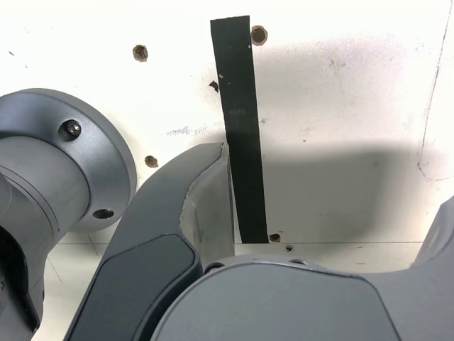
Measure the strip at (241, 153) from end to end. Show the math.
Actual span ≈ 14.9 cm
Endpoints: (229, 18), (249, 243)
Apparent span = √((249 − 229)² + (243 − 18)²) = 226 px
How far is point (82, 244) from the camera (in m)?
0.231
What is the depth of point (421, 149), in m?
0.159
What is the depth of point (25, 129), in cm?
16.4
